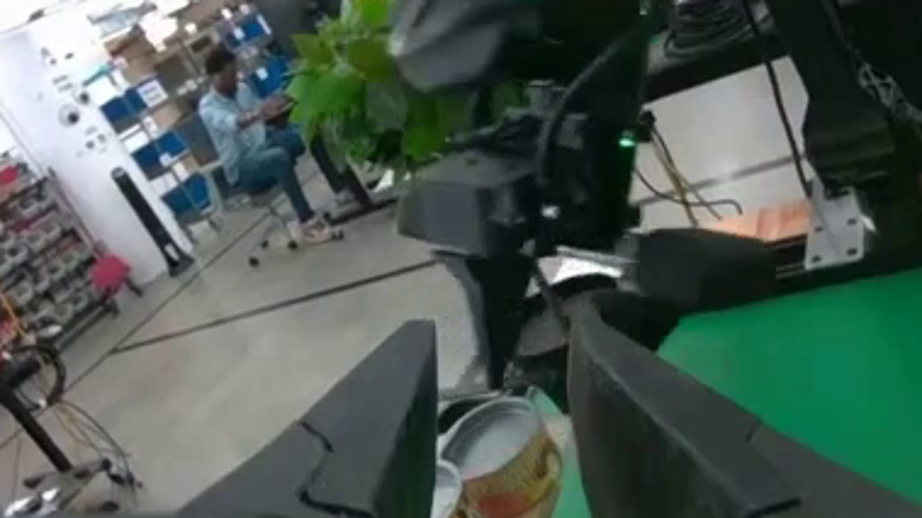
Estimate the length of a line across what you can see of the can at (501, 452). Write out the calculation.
True size ≈ 6.9 cm
Endpoints: (475, 408), (533, 507)
Size in the image = √((533 − 475)² + (507 − 408)²) = 115 px
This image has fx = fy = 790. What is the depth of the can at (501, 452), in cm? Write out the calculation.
Distance from the camera = focal length × true size ÷ size in the image = 790 × 6.9 ÷ 115 = 47.4 cm
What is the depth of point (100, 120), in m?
5.24
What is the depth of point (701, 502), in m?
0.07
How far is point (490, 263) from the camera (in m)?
0.40
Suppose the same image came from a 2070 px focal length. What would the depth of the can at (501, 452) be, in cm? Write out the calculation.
Distance from the camera = focal length × true size ÷ size in the image = 2070 × 6.9 ÷ 115 = 124.2 cm
